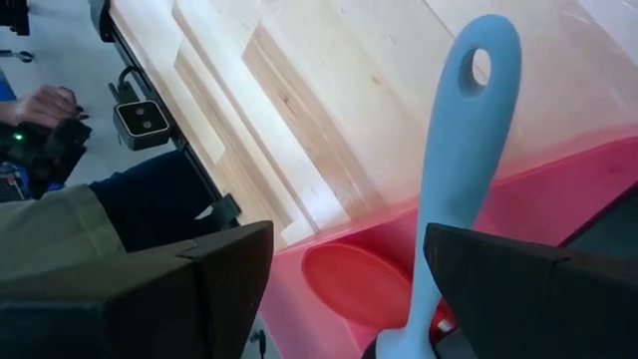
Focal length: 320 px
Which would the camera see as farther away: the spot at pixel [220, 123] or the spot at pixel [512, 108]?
It would be the spot at pixel [220, 123].
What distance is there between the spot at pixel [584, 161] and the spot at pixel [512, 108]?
It's about 9.7 cm.
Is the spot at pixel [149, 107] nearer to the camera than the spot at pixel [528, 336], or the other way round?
Going with the spot at pixel [528, 336].
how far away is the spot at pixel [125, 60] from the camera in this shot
Its depth is about 41.1 cm.
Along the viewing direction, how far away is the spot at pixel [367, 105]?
Approximately 21.2 cm.
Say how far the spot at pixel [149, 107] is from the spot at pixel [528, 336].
Best guess: 39.8 cm.
